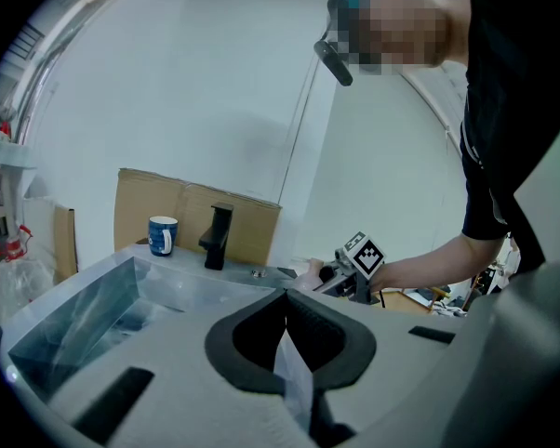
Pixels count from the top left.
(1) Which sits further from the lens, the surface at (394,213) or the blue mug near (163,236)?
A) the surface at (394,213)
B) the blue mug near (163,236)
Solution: A)
